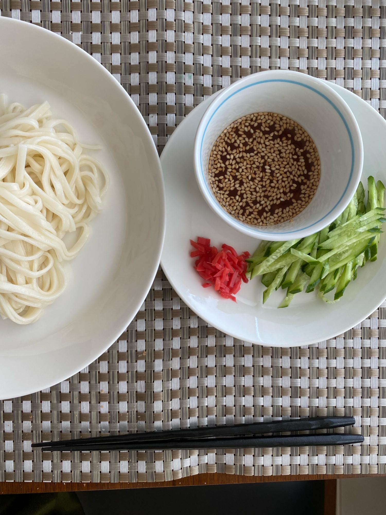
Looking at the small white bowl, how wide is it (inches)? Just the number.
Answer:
4.1
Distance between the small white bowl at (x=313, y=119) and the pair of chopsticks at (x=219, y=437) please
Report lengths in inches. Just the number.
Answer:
8.8
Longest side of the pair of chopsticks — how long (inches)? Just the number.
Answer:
8.9
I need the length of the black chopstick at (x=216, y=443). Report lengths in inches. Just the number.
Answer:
8.6
